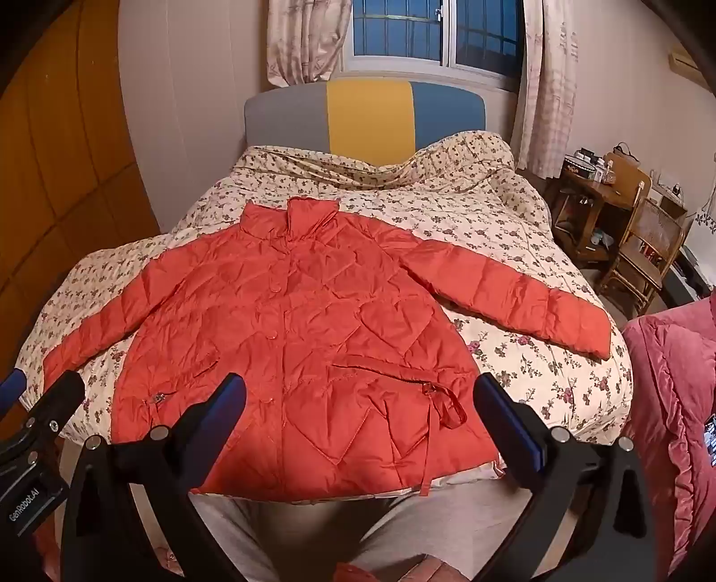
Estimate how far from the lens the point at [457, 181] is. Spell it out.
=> One hundred eleven centimetres.
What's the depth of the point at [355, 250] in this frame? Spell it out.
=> Fifty centimetres.
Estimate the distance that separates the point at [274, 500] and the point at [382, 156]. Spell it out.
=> One hundred twenty-two centimetres.
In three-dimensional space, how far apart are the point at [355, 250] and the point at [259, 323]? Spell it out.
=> Twenty-two centimetres.
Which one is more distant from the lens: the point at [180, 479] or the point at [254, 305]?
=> The point at [254, 305].
